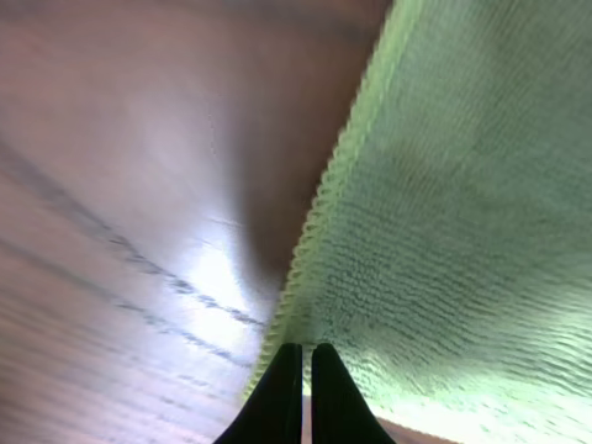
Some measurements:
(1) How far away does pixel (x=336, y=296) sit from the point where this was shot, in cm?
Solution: 9.3
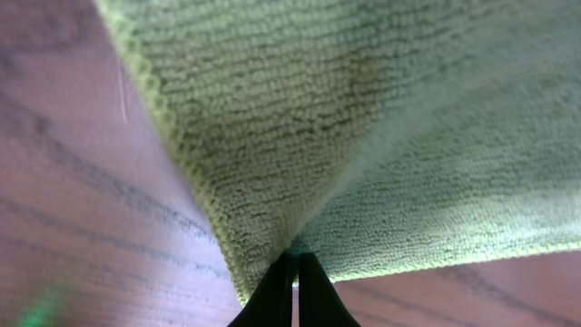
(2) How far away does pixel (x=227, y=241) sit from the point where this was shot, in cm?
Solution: 8.7
